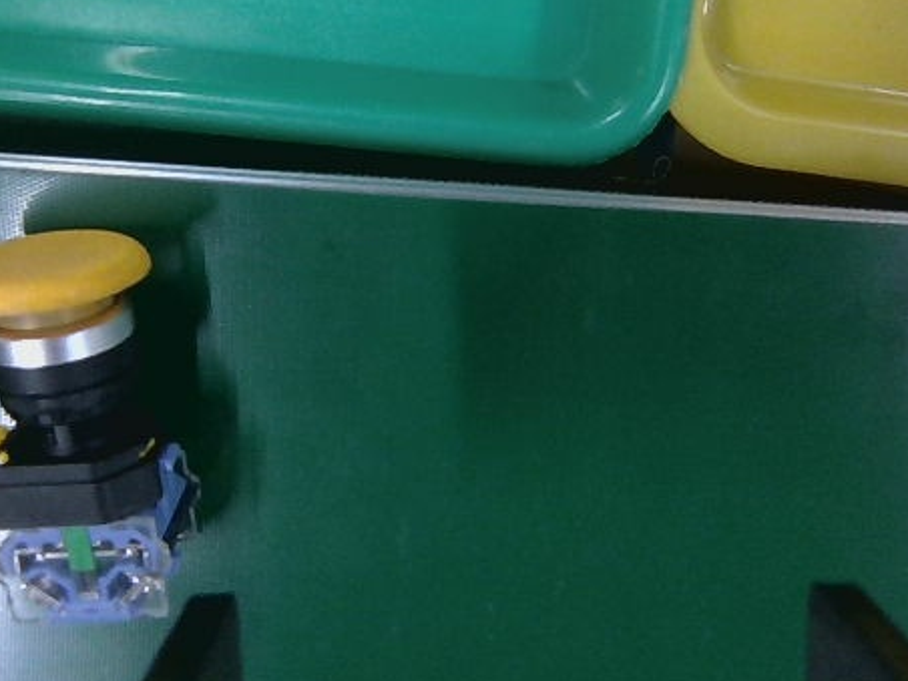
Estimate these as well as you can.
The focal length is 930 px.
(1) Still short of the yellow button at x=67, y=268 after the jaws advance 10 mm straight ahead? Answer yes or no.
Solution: Yes.
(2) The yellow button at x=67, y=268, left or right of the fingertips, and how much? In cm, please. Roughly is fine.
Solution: 8 cm to the left to line up with the yellow button at x=67, y=268.
